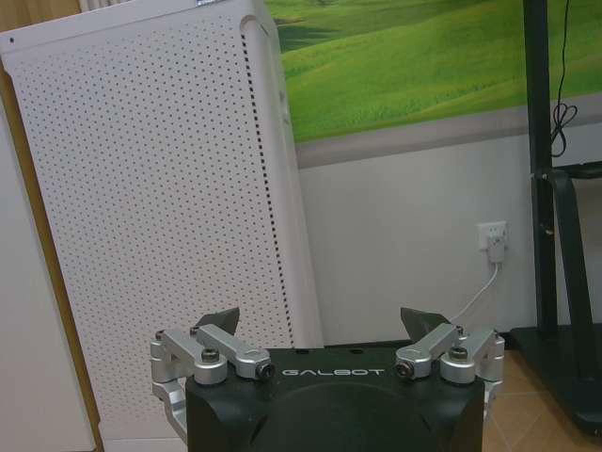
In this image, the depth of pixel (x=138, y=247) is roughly eighty-one centimetres.
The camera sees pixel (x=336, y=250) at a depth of one hundred twenty-five centimetres.
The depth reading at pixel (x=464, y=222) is one hundred seventeen centimetres.
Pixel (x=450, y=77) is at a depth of one hundred ten centimetres.
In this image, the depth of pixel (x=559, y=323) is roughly one hundred eighteen centimetres.
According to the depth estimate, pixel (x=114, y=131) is seventy-seven centimetres from the camera.
